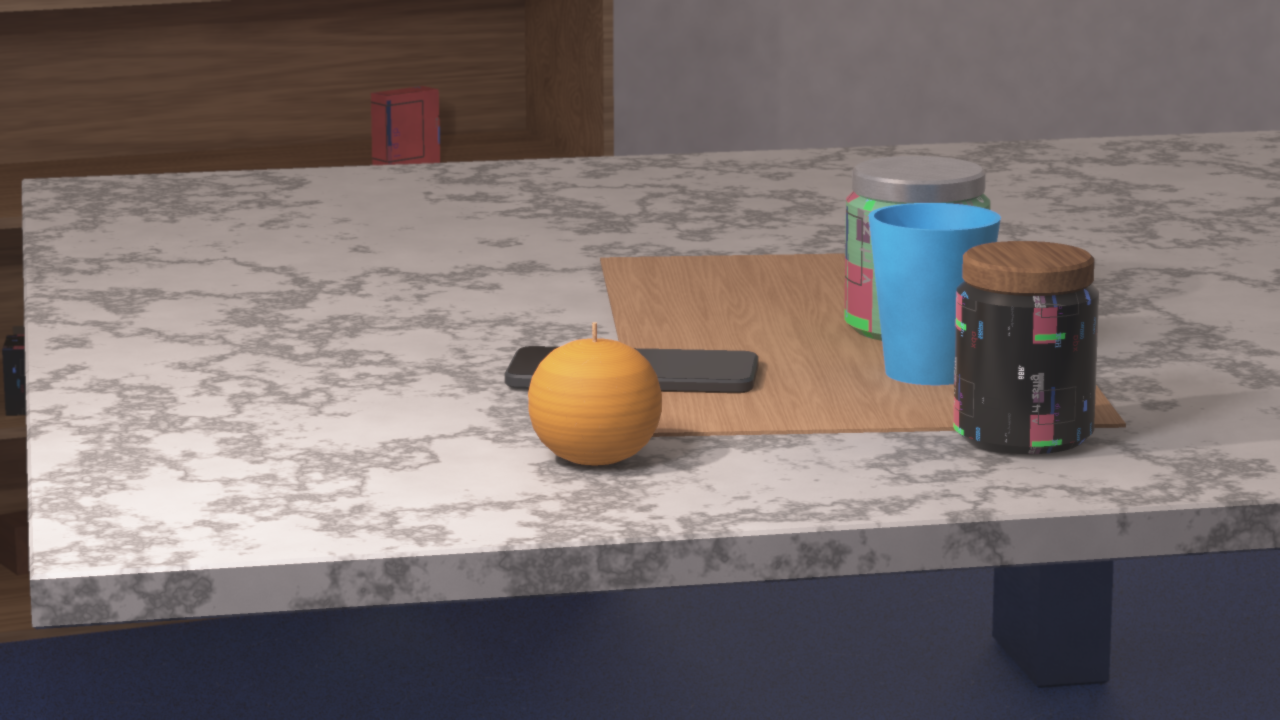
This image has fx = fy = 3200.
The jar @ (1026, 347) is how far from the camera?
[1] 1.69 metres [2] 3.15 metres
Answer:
1
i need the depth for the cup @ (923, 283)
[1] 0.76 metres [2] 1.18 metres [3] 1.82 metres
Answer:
3
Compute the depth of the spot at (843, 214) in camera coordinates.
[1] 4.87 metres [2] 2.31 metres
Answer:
2
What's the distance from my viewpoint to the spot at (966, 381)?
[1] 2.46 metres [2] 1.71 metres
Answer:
2
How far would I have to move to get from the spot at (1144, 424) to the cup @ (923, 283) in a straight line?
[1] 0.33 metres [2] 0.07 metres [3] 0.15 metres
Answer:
3
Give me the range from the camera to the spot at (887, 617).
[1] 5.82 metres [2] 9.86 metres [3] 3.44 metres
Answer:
3
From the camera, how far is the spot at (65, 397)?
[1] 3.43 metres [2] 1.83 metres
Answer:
2
